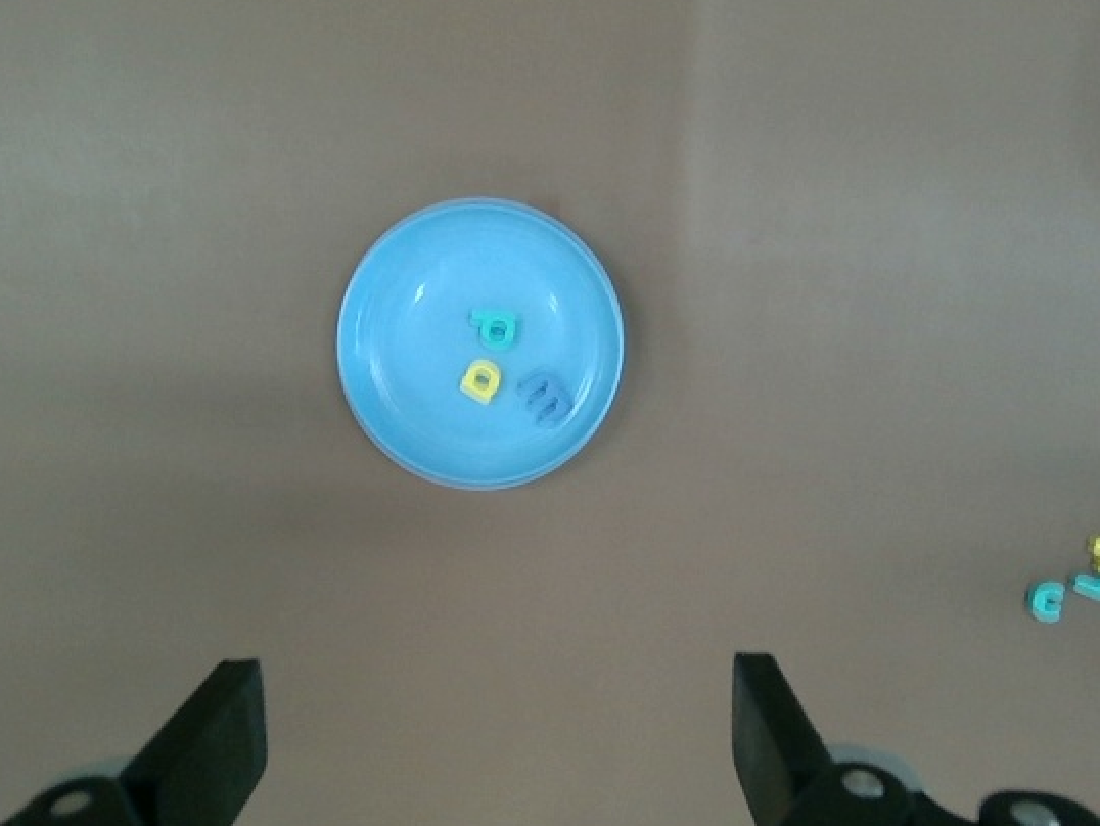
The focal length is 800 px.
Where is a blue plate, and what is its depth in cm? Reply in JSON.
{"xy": [475, 281], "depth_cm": 56.0}
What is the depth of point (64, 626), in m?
0.600
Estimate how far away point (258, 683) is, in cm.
15.4
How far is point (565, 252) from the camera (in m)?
0.548
